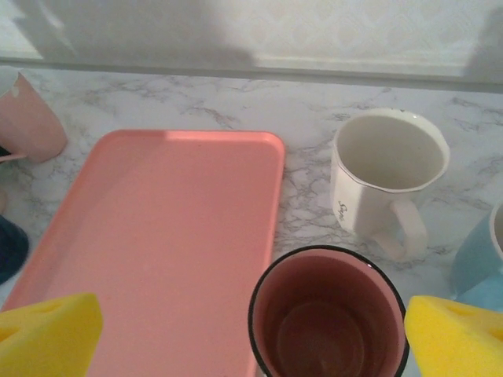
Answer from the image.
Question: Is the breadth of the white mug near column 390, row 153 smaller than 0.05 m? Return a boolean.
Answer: False

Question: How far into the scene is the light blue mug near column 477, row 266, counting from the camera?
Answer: 0.210 m.

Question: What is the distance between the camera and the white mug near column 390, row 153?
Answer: 0.270 m.

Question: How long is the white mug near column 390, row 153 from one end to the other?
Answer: 0.112 m.

